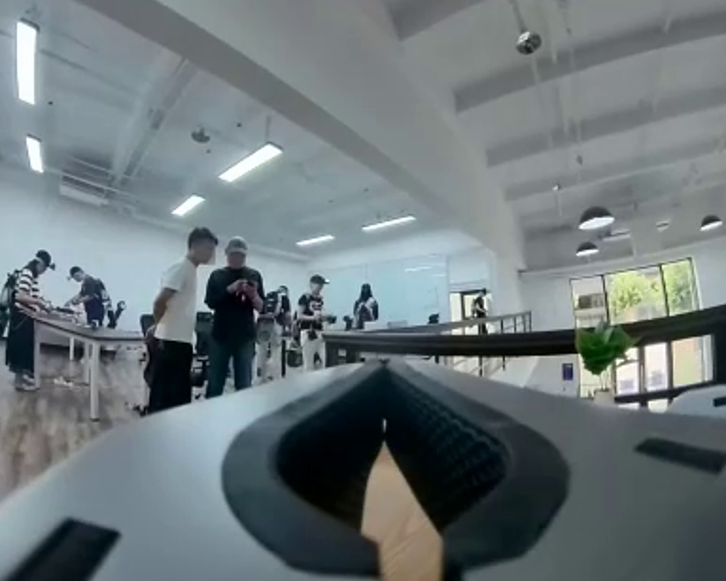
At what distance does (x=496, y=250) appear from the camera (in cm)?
454.1

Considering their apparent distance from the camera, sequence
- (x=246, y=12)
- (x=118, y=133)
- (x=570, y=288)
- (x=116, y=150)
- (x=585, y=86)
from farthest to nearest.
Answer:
(x=570, y=288) → (x=116, y=150) → (x=118, y=133) → (x=585, y=86) → (x=246, y=12)

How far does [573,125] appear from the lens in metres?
3.262

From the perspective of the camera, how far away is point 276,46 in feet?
3.414

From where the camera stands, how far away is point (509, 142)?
3932 millimetres

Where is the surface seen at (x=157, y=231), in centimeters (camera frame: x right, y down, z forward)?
(-435.7, -103.2, 527.2)

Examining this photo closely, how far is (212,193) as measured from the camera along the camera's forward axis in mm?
5497

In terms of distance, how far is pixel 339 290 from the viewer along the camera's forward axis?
6.143m

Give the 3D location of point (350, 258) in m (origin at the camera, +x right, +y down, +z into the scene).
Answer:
(-0.264, -0.672, 6.051)

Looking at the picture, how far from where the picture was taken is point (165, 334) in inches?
74.06

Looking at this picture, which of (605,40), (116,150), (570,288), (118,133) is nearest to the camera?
(605,40)

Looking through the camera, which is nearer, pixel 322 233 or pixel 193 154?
pixel 193 154

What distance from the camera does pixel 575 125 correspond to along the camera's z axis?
123.91 inches

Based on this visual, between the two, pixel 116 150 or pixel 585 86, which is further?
pixel 116 150

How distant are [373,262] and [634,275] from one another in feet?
18.502

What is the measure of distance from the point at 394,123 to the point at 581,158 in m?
3.536

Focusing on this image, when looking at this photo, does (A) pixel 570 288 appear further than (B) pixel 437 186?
Yes

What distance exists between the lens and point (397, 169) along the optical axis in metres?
1.984

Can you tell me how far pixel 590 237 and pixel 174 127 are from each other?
26.937ft

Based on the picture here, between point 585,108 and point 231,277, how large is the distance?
4957 mm

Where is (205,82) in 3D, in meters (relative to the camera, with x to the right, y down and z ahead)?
(-1.899, -2.294, 2.493)

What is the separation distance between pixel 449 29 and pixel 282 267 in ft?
17.224

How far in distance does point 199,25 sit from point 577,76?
3963 millimetres
